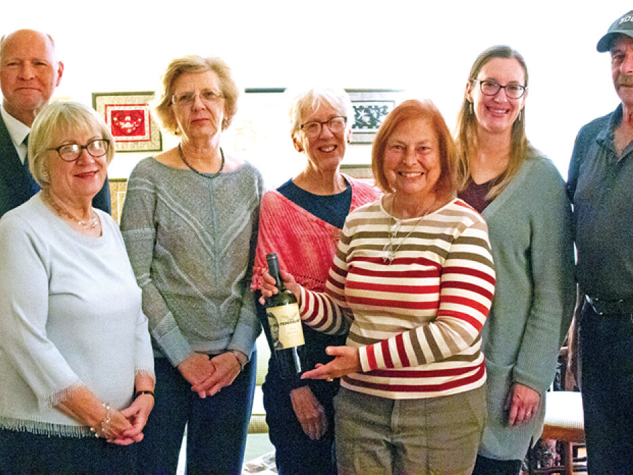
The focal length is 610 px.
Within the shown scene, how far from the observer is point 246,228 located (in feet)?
5.73

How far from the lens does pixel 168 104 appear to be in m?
1.75

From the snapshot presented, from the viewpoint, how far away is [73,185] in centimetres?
147

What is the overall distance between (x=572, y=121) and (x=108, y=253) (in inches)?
130

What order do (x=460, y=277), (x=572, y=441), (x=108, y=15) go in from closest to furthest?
(x=460, y=277) < (x=572, y=441) < (x=108, y=15)

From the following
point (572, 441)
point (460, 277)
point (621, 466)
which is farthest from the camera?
point (572, 441)

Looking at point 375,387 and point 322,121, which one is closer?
point 375,387

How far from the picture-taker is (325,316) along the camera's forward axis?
62.5 inches

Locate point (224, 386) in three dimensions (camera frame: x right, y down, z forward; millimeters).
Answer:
(-258, 419, 1720)

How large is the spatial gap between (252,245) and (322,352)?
1.20ft

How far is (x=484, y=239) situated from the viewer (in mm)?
1395

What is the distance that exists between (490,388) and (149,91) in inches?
134

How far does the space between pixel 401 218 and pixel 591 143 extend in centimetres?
71

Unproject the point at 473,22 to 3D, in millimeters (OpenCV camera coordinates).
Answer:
(1007, -1379, 3906)

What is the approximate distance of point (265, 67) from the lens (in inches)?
164

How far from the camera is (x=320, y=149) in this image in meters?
1.72

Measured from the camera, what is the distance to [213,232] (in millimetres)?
1704

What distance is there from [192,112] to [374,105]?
272cm

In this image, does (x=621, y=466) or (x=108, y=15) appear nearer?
(x=621, y=466)

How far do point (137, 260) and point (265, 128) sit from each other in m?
2.84

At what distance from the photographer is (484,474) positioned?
1.55 m

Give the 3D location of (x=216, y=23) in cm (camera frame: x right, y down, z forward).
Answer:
(-64, -137, 393)

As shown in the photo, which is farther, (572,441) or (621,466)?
(572,441)
